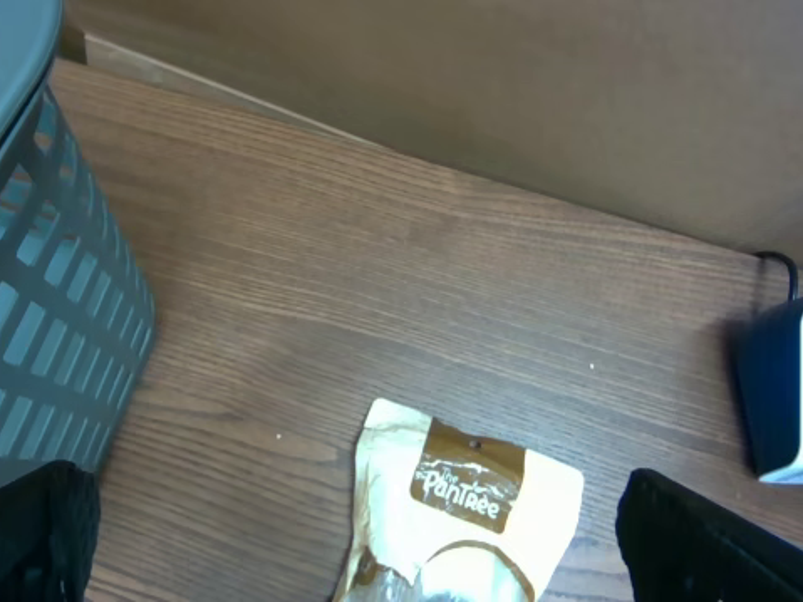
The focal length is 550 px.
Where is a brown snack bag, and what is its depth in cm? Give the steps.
Position in the image: (468, 502)
Edges: (356, 499), (573, 531)
Span in pixels = sqrt((573 - 356)**2 + (531 - 499)**2) = 219 px
Real span ~ 14.7 cm
Distance = focal length * real span / span in pixels = 550 * 14.7 / 219 = 36.9 cm
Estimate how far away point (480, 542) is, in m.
0.350
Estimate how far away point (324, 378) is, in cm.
40.9
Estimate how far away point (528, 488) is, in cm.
36.4
